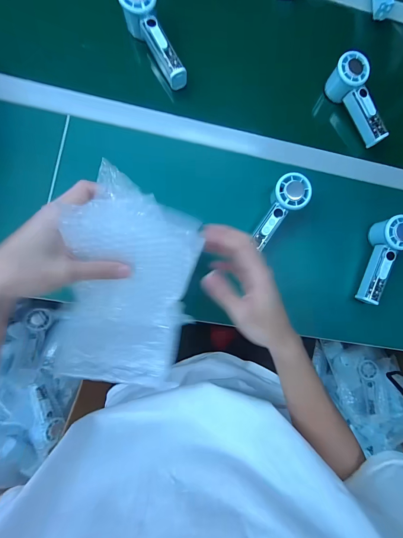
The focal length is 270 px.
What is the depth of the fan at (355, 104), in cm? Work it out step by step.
Opposite edges: (342, 54), (369, 148)
Physical size ~ 17.6 cm
Size in pixels = sqrt((369 - 342)**2 + (148 - 54)**2) = 98 px
Distance = focal length * physical size / size in pixels = 270 * 17.6 / 98 = 48.5 cm
